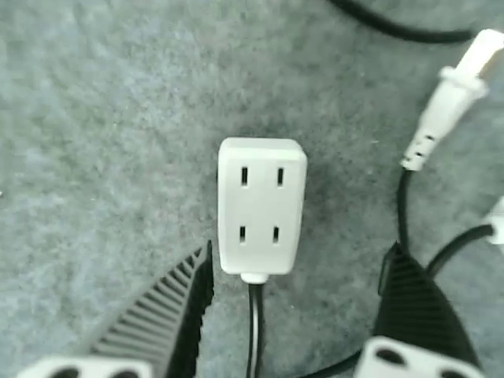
Measured side to side, is the white outlet socket @ 262,207 larger than 5 centimetres? (Y/N) N
Compute the depth of the white two-prong plug @ 444,102 in camera coordinates. In cm, please. 12.1 centimetres
Work out how far the white outlet socket @ 262,207 is from the camera's viewpoint. In cm, please. 10.8 centimetres
How long is the white outlet socket @ 262,207 in actual size? In cm, please. 4.8 centimetres
